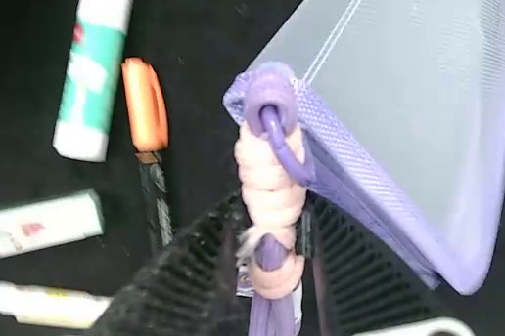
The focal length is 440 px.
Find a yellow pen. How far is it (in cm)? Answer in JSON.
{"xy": [44, 304], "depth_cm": 21.9}
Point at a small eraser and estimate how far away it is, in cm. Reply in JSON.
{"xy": [49, 224], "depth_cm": 21.0}
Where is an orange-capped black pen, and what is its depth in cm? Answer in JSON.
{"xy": [148, 106], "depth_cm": 22.5}
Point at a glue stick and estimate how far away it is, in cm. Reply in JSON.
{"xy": [93, 63], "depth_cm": 20.6}
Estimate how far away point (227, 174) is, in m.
0.244
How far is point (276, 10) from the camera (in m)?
0.247
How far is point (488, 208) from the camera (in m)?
0.283
